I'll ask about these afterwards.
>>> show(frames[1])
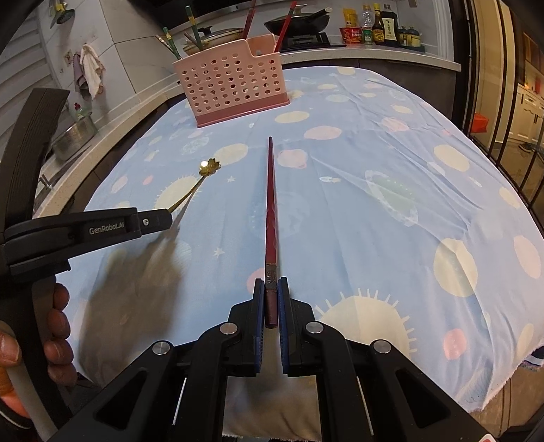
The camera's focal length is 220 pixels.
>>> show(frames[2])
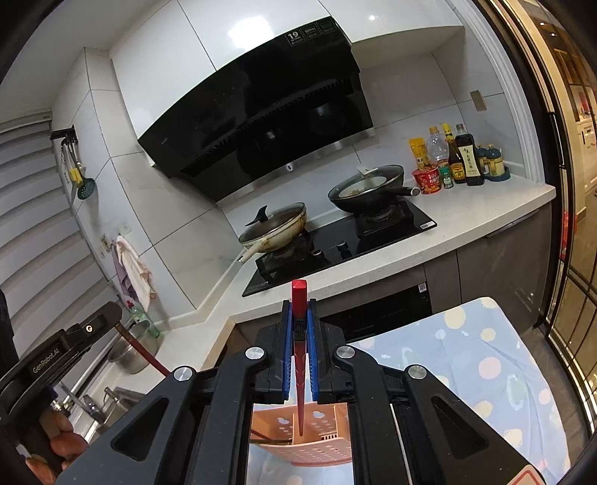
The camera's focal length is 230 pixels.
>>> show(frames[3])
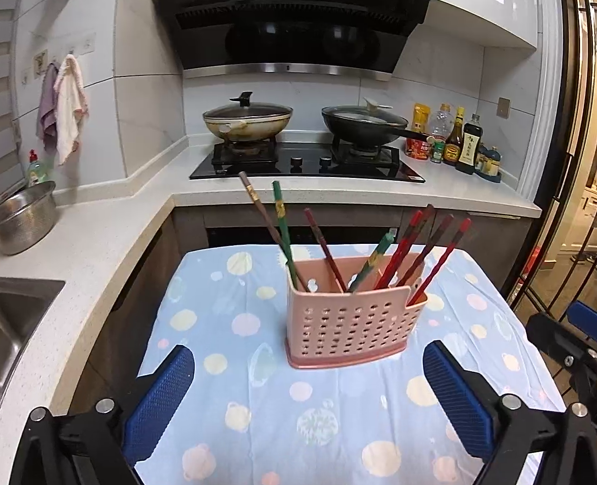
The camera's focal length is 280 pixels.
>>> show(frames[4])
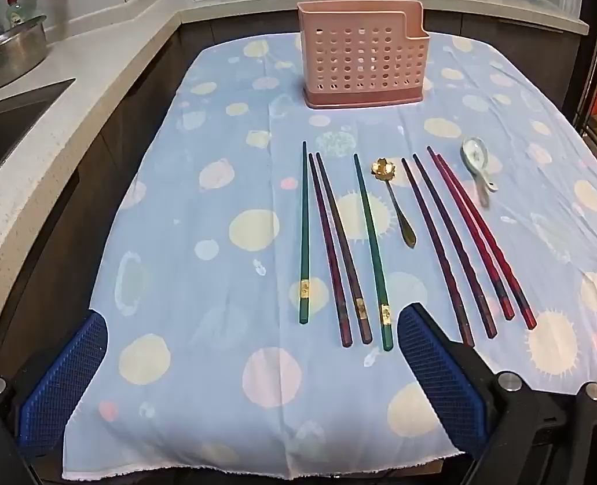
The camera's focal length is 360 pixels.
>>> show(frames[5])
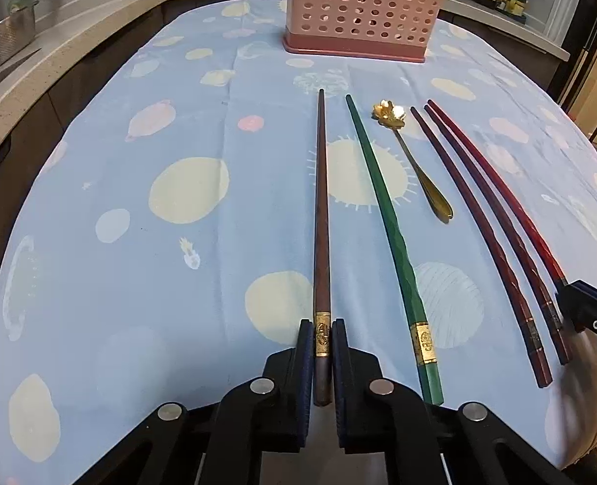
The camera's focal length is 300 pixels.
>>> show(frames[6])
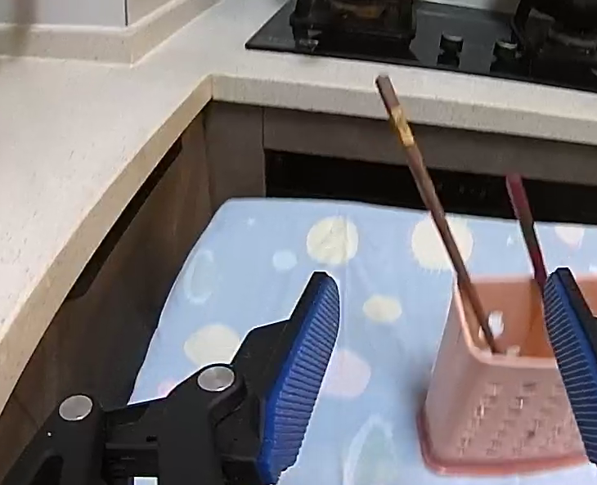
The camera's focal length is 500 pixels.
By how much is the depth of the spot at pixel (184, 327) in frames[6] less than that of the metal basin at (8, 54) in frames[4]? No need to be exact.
5 inches.
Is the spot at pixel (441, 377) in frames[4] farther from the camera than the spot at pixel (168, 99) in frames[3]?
No.
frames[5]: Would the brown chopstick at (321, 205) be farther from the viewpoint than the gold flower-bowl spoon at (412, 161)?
No.
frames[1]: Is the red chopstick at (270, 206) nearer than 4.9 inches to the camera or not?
No.
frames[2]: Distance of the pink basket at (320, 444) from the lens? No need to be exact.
8 inches.
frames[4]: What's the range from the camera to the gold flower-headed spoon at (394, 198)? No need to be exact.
15 inches.
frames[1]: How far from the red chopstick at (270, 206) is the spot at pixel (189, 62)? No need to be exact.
13 inches.
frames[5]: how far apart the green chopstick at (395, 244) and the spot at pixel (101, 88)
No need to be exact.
21 inches.
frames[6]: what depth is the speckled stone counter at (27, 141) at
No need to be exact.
21 inches.
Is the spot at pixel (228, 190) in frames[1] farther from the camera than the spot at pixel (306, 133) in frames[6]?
No.
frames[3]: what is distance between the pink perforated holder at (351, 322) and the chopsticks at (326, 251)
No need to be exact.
4 inches.
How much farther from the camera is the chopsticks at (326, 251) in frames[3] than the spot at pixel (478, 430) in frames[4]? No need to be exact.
11 inches.
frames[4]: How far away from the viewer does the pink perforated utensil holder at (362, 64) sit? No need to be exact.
17 inches.
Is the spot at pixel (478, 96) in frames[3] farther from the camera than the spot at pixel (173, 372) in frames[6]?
Yes.
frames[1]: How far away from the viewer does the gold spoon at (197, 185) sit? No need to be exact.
9 inches.
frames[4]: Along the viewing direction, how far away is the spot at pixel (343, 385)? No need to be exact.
10 inches.
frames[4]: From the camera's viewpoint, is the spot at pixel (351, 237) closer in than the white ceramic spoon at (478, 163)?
Yes.
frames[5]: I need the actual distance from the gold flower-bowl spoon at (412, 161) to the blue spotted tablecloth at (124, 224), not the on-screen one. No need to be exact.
8 inches.
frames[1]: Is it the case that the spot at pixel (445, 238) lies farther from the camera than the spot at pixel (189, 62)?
No.
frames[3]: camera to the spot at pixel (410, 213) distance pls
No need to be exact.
32 inches.
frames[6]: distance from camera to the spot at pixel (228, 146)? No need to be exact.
31 inches.
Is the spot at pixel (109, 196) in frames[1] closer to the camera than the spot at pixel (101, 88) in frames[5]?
Yes.
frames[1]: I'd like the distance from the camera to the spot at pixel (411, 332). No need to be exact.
4 inches.
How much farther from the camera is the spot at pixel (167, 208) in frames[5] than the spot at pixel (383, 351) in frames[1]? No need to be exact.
4 inches.
